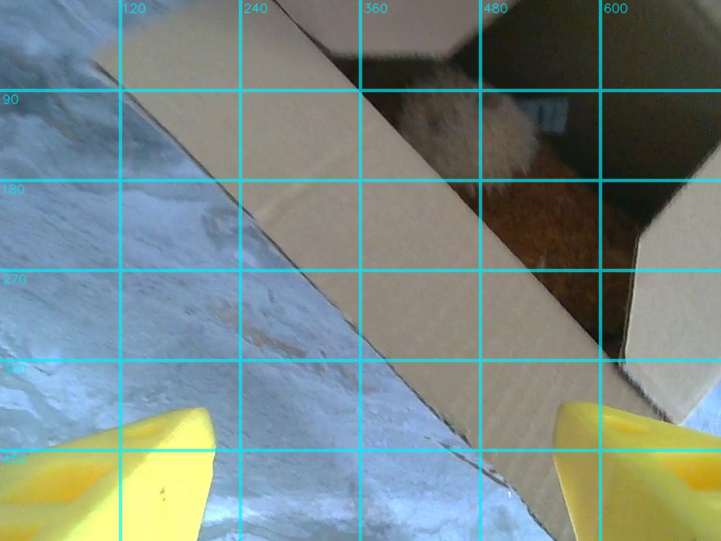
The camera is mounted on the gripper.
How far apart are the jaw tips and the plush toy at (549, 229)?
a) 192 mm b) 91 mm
a
